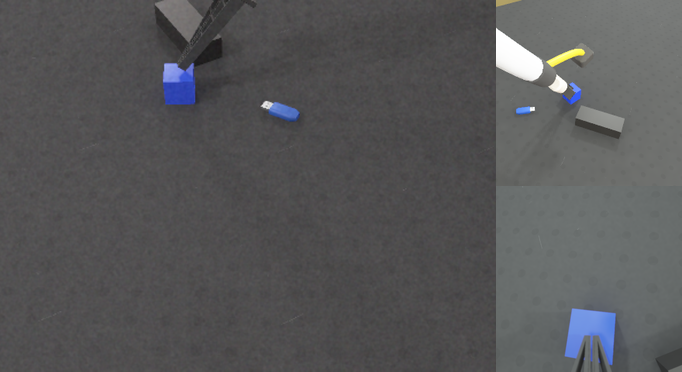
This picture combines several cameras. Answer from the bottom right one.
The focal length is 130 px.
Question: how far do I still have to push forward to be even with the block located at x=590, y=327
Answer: 10 millimetres

